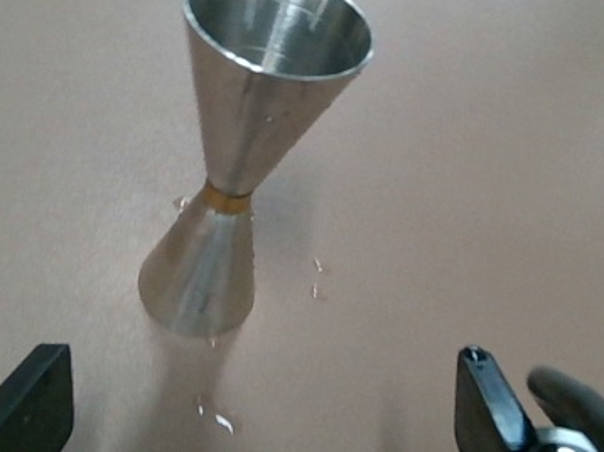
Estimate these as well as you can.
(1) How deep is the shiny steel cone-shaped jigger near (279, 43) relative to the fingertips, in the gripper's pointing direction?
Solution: 2.0 centimeters.
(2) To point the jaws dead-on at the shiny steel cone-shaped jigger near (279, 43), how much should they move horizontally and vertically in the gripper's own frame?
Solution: Right by 0.3 centimeters / up by 8.6 centimeters.
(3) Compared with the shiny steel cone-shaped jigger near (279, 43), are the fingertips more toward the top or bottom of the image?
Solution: Bottom.
